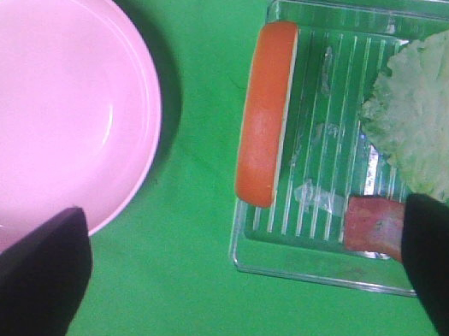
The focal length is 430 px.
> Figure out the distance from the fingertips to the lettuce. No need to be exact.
0.22 m
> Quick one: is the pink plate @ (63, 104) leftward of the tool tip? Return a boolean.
true
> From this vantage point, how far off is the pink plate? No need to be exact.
0.33 m
